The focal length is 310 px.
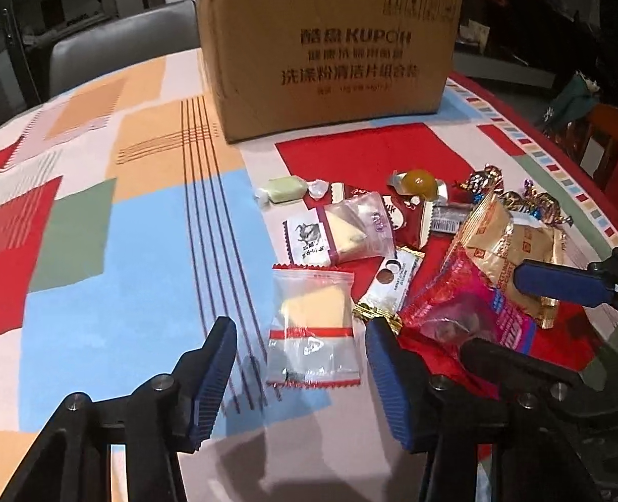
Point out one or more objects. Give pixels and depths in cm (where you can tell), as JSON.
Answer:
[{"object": "patchwork table", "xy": [51, 255], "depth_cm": 17.6}, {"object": "clear wafer packet", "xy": [312, 325]}]

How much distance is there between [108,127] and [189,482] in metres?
0.365

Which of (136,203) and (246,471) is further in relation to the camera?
(136,203)

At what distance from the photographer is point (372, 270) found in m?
0.171

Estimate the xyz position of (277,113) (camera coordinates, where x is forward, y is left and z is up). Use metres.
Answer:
(0.244, 0.026, 0.117)

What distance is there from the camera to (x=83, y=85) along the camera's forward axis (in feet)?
1.375

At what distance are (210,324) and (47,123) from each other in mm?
471

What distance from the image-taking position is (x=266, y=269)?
0.578 feet

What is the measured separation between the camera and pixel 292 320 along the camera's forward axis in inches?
5.91

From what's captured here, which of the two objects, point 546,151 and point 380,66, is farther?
point 546,151

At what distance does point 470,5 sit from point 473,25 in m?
0.199

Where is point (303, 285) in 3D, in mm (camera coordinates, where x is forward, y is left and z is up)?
(164, 3, -19)

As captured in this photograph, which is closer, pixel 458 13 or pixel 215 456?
pixel 215 456

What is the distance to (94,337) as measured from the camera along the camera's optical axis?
14.2 cm

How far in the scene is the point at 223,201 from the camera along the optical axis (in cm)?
21.0

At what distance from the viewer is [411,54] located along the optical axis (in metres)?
0.232

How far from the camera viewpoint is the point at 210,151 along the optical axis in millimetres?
249

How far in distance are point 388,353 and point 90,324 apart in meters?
0.164
